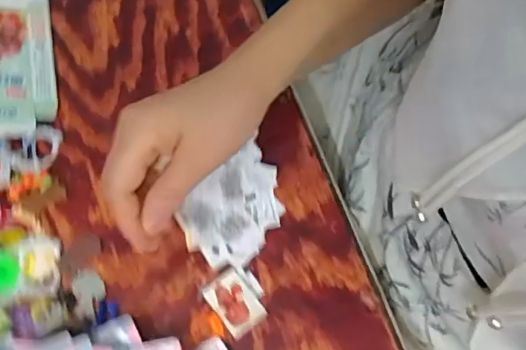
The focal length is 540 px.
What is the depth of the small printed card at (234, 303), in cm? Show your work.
Opposite edges: (219, 273), (257, 325)
Real span ≈ 4.7 cm
Span in pixels = √((257 − 219)² + (325 − 273)²) = 64 px
Distance = focal length × real span ÷ span in pixels = 540 × 4.7 ÷ 64 = 39.7 cm
